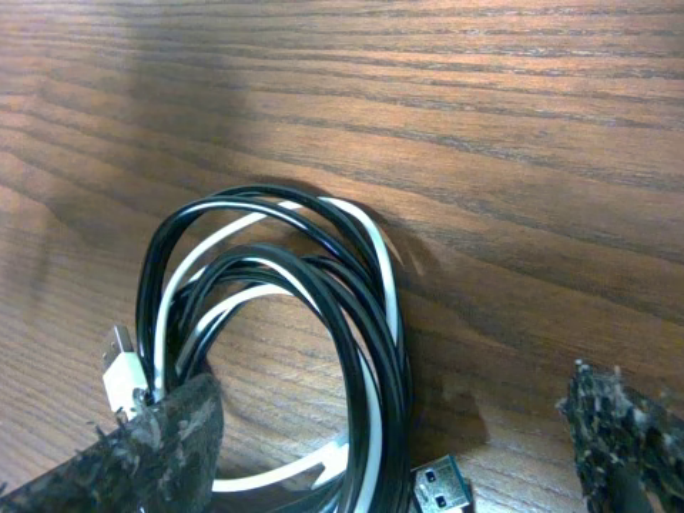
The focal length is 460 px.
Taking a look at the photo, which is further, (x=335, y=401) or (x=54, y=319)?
(x=54, y=319)

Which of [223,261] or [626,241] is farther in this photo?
[223,261]

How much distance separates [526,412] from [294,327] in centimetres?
7.7

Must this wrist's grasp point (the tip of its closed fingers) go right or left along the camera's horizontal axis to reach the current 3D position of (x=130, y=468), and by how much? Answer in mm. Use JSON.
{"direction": "left", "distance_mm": 42}

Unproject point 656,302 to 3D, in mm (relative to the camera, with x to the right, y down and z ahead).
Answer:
(80, 12, 111)

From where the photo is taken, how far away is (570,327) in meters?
0.119

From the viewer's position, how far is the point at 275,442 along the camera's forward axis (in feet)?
0.493

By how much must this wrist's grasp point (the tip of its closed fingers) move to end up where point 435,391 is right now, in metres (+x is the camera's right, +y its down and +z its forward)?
(0.019, 0.004, 0.037)

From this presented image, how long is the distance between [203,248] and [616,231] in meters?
0.128

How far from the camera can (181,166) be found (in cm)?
19.6

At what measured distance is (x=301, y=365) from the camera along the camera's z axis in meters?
0.152

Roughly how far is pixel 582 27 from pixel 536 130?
3.5 centimetres

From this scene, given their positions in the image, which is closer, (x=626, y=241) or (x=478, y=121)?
(x=626, y=241)

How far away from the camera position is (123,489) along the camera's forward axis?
0.247ft

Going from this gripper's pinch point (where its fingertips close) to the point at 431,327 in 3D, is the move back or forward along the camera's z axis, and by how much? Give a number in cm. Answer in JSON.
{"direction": "forward", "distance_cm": 4.1}

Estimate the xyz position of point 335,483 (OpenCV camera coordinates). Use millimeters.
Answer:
(-1, 62, 126)

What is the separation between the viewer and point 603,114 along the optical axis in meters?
0.126

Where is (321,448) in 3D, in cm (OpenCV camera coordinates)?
(-0.6, 5.9, 14.2)

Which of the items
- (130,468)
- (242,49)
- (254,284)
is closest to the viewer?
(130,468)

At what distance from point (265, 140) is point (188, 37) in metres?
0.073

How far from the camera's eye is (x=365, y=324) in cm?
12.0

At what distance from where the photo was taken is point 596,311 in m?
0.117

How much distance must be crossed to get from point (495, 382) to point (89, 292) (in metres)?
0.169

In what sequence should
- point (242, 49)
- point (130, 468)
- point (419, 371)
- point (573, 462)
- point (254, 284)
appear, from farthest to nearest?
point (242, 49)
point (254, 284)
point (419, 371)
point (573, 462)
point (130, 468)

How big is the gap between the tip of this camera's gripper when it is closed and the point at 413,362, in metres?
0.043

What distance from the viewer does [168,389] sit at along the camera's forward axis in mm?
157

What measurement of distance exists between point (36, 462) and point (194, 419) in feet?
0.464
